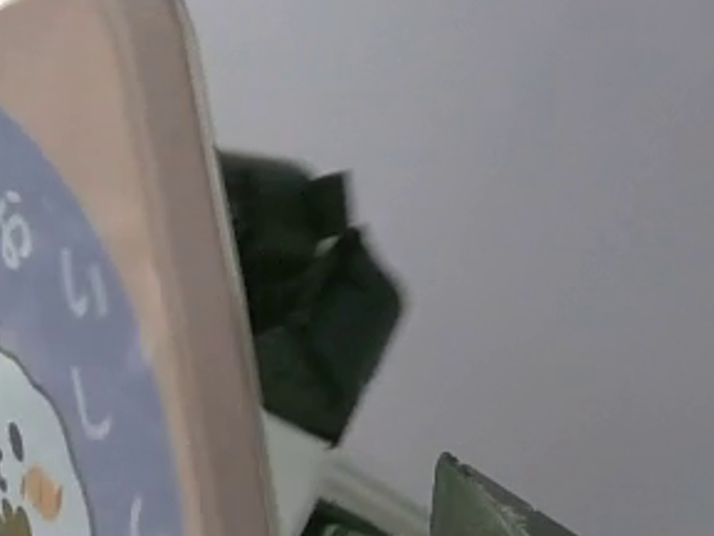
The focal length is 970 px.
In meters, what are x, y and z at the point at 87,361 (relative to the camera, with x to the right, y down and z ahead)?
(-0.059, 0.020, 0.208)

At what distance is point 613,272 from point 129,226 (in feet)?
2.092

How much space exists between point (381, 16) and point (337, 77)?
5.7 centimetres

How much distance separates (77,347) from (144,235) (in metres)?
0.040

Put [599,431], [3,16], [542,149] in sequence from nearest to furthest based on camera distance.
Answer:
[3,16]
[542,149]
[599,431]

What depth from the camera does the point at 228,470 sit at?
191 millimetres

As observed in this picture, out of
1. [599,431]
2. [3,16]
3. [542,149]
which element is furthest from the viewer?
[599,431]

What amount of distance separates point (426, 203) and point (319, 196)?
1.097ft

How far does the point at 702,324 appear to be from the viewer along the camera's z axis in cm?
78.2

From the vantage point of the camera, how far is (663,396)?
826 millimetres

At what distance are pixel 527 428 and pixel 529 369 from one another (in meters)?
0.066

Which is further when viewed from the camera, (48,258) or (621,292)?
(621,292)

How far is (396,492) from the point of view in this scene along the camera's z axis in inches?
36.83

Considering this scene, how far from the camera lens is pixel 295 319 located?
1.436 ft

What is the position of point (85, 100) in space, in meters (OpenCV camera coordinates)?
(-0.054, -0.033, 0.191)

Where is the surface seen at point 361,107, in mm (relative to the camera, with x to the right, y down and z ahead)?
(1, -120, 753)

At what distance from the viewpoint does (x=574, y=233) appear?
2.526 feet

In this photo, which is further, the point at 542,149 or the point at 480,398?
the point at 480,398

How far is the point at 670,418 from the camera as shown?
32.88 inches

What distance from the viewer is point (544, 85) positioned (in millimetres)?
717

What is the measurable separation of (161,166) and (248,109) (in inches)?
23.75

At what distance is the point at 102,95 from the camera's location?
18.6 centimetres

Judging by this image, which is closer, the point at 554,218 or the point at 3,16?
the point at 3,16
